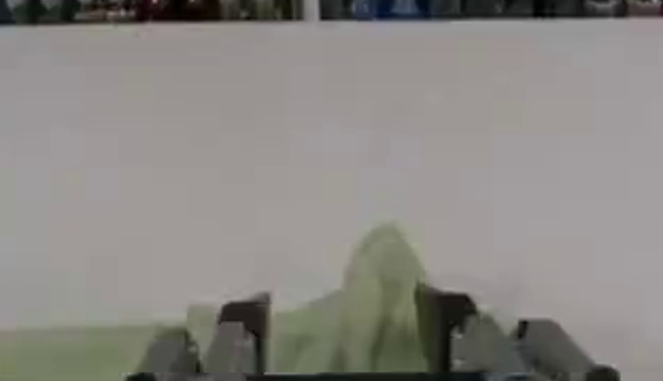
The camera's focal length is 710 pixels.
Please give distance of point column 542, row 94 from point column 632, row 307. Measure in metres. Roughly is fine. 0.21
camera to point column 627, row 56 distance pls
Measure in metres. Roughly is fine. 0.52
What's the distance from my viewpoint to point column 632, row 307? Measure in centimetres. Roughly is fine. 31
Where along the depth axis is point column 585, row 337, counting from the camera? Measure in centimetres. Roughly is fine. 30
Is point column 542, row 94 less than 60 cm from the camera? yes
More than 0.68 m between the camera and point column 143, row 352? no
